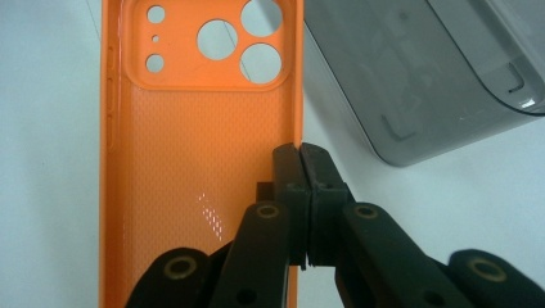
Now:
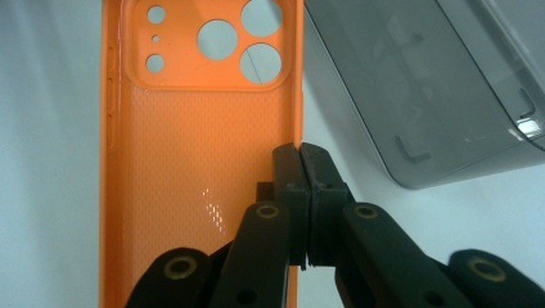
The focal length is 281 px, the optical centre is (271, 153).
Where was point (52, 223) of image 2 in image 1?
[44, 214]
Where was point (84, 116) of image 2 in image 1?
[71, 108]
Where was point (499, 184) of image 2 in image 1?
[488, 159]
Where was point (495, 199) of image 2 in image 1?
[484, 175]
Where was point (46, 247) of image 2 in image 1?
[40, 236]
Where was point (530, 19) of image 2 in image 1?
out of view
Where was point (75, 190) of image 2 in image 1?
[65, 181]
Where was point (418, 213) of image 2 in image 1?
[406, 191]
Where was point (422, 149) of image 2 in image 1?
[403, 124]
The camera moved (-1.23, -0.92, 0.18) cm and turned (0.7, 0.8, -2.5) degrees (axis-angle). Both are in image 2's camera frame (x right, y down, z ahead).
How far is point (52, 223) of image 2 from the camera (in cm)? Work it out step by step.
Match in image 1: (44, 214)
Lens distortion: small
With the camera's turn undone = (44, 214) rotated by (-0.7, -0.8, 2.5) degrees = (34, 208)
Disparity in x = 34 − 52 = -18 px
Pixels from centre = 34 − 271 = -237 px
Depth = (focal length × move right − pixels from centre × move ahead) ÷ disparity = (281 × (-1.23) − (-237) × 0.18) ÷ (-18) = (-345.63 − (-42.66)) ÷ (-18) = -302.97 ÷ (-18) = 16.8 cm
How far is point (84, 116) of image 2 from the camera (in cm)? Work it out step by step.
Match in image 1: (71, 108)
Lens distortion: small
With the camera's turn undone = (71, 108) rotated by (-0.7, -0.8, 2.5) degrees = (68, 102)
Disparity in x = 68 − 84 = -16 px
Pixels from centre = 68 − 271 = -203 px
Depth = (focal length × move right − pixels from centre × move ahead) ÷ disparity = (281 × (-1.23) − (-203) × 0.18) ÷ (-16) = (-345.63 − (-36.54)) ÷ (-16) = -309.09 ÷ (-16) = 19.3 cm
